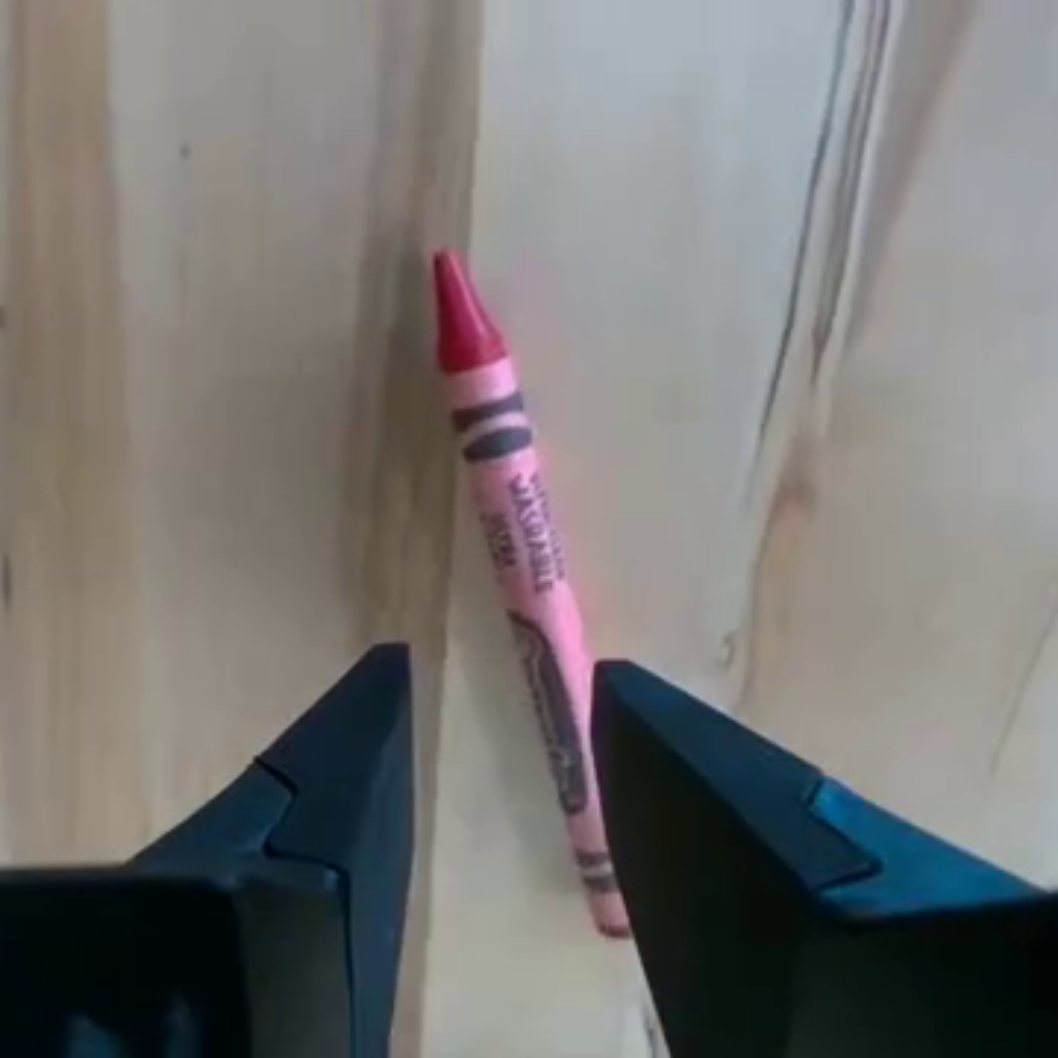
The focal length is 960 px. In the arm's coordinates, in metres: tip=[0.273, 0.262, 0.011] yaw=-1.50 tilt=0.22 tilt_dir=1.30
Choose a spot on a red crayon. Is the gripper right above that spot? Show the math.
Red crayon: at (521, 574)
Going straight down, the gripper lands at: (539, 646)
Offset right in the image ≈ -0.002 m
Offset up in the image ≈ 0.010 m
Image right, in the arm's axes = (cos(yaw), sin(yaw)) = (cos(-1.50), sin(-1.50)) = (0.071, -0.997)
Image up, in the arm's axes = (-sin(yaw), cos(yaw)) = (0.997, 0.071)
Move = offset right * image right + offset up * image up = -0.002 * (0.071, -0.997) + 0.010 * (0.997, 0.071) = (0.010, 0.003) m
Target = tip + move = (0.273, 0.262) + (0.010, 0.003) = (0.283, 0.265) m
Distance to move = sqrt(0.010^2 + 0.003^2) = 0.010 m
Lined up (within 0.02 m)? 0.010 < 0.02, so yes
